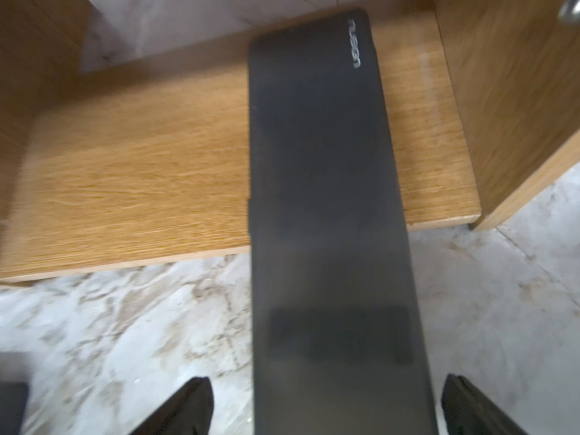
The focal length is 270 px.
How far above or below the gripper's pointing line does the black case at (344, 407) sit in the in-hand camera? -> Down: 0.011 m
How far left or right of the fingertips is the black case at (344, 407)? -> Right: 0.005 m
